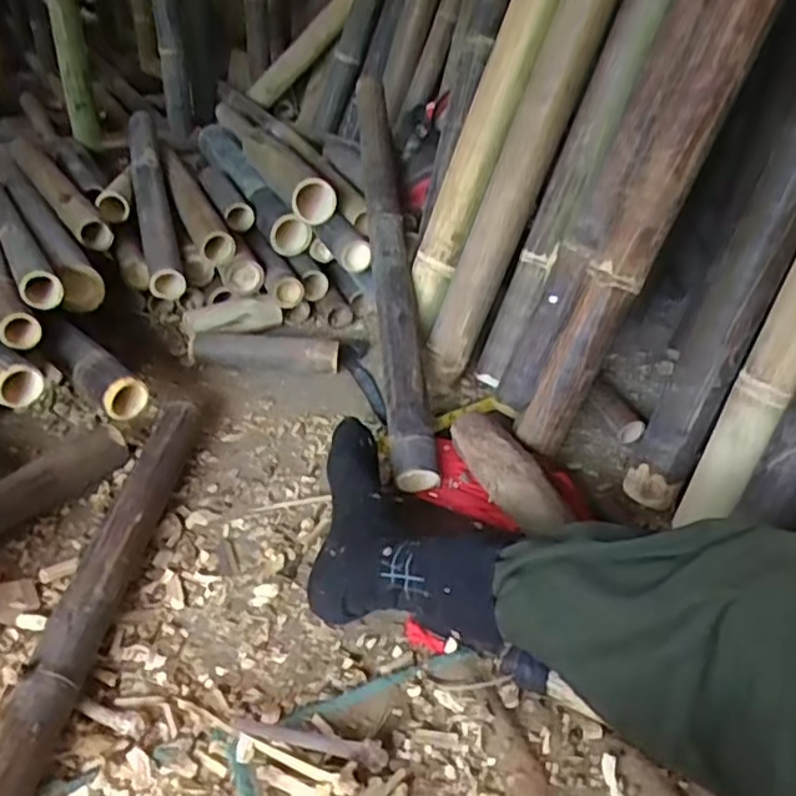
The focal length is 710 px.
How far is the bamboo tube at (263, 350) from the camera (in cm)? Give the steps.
Opposite edges: (189, 348), (338, 358)
Physical size ≈ 23.2 cm
Size in pixels = √((338 − 189)² + (358 − 348)²) = 149 px
Distance = focal length × physical size / size in pixels = 710 × 23.2 / 149 = 110.6 cm
